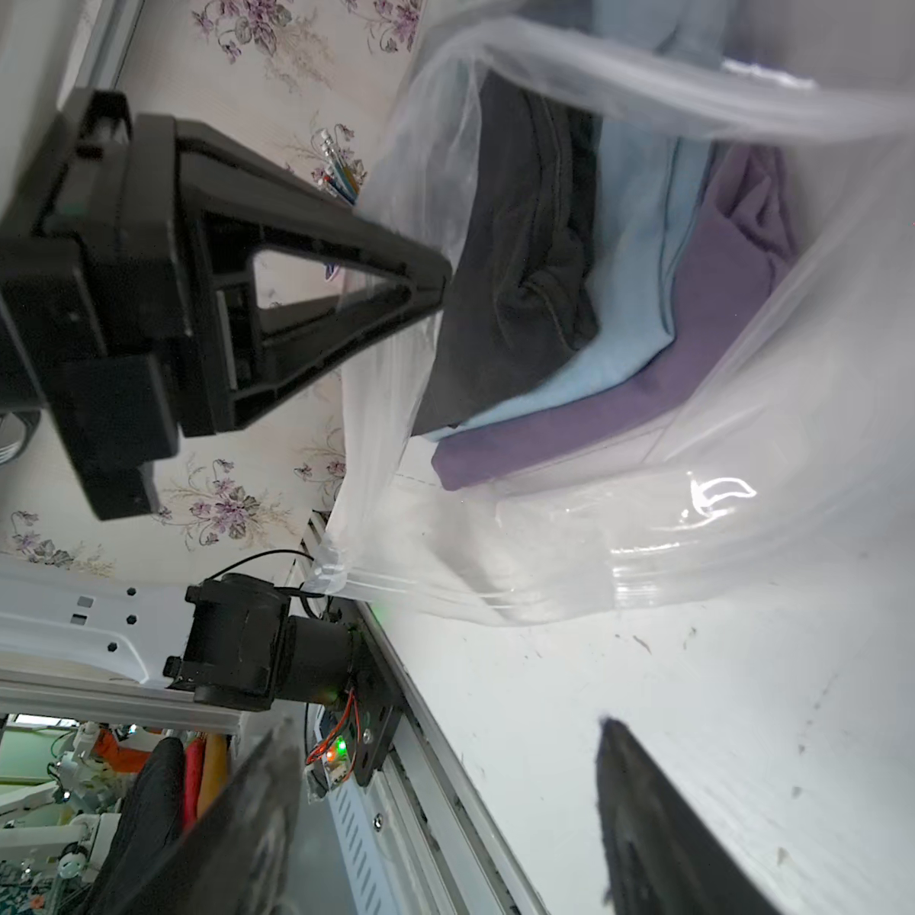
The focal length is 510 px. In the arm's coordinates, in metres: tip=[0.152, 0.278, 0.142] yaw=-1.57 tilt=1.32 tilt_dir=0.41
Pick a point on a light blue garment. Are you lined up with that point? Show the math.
Light blue garment: pixel (633, 341)
Where the gripper would land if it went straight down: (821, 794)
Gap right in the picture ≈ 0.007 m, after correcting for the viewing angle (in raw pixels, the point is left of the landing spot)
Gap up in the picture ≈ 0.152 m
Picture right, in the arm's axes = (cos(yaw), sin(yaw)) = (cos(-1.57), sin(-1.57)) = (0.001, -1.000)
Picture up, in the arm's axes = (-sin(yaw), cos(yaw)) = (1.000, 0.001)
Move = gap right × picture right + gap up × picture up = 0.007 × (0.001, -1.000) + 0.152 × (1.000, 0.001) = (0.152, -0.007) m
Goal = tip + move = (0.152, 0.278) + (0.152, -0.007) = (0.304, 0.271) m
Length of the move = √(0.152² + (-0.007)²) = 0.152 m
Lined up (within 0.02 m)? 0.152 ≥ 0.02, so no
